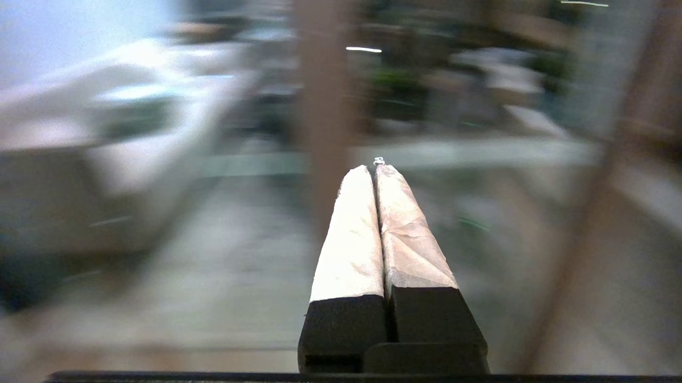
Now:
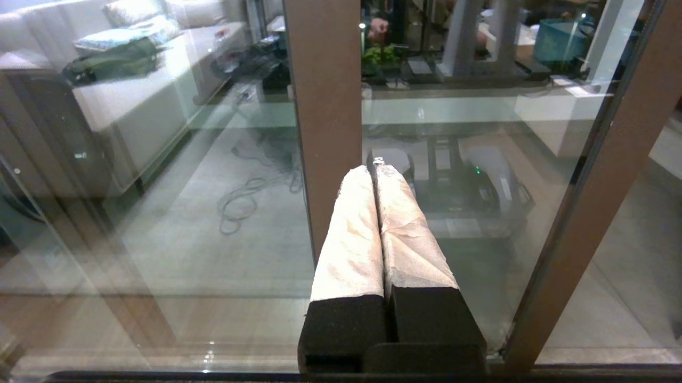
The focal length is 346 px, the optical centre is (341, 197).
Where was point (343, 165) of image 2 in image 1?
hidden
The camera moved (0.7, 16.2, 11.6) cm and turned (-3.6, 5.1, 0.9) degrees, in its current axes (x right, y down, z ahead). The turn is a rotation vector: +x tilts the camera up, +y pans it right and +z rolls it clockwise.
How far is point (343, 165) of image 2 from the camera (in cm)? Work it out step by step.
Match in image 1: hidden, so can't triangulate
Estimated depth: about 41.2 cm
